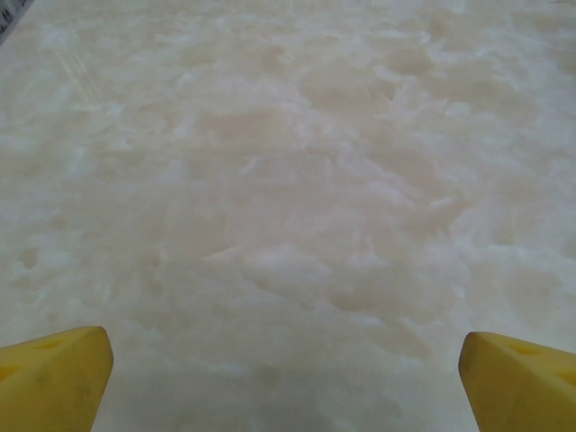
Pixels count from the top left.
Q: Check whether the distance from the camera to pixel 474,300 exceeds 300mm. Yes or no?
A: No
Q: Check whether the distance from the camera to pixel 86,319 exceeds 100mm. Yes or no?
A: Yes
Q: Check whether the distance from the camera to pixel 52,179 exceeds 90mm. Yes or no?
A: Yes
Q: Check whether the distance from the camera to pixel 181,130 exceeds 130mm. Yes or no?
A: Yes
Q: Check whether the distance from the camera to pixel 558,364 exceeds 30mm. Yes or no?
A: Yes
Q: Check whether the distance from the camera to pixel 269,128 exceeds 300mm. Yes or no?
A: No
